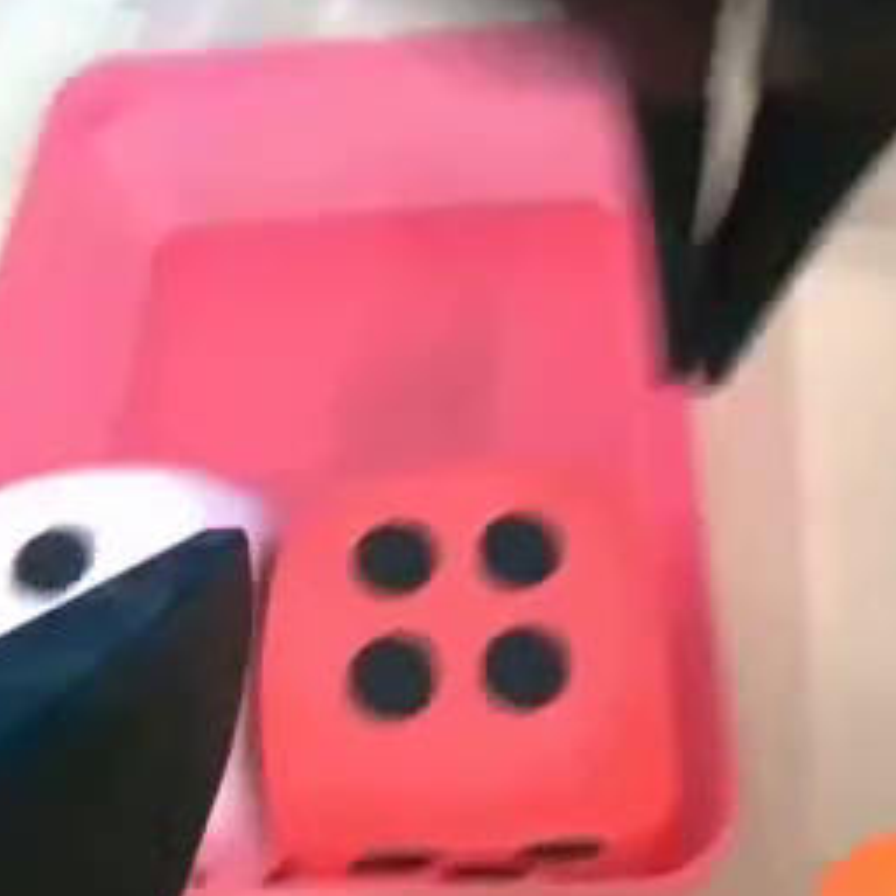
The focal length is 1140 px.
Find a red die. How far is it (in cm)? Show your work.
Pixel: (467, 656)
Edges: (470, 470), (470, 876)
Size in pixels = 876 - 470 = 406 px
Real size ≈ 7.9 cm
Distance from the camera = focal length × real size / size in pixels = 1140 × 7.9 / 406 = 22.2 cm
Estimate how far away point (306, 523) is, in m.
0.239
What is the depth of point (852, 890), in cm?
20.4
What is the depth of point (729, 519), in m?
0.315
